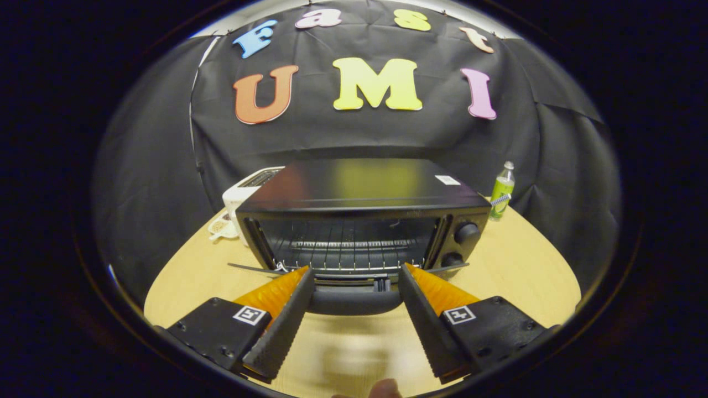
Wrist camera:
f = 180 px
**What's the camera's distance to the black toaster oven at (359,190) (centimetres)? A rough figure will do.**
21

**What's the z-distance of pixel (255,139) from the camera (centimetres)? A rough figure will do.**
60

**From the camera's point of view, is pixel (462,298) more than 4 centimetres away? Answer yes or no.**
yes

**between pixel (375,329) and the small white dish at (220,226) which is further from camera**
small white dish at (220,226)

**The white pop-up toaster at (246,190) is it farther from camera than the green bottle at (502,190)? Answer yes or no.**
no

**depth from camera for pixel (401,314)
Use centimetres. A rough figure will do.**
20

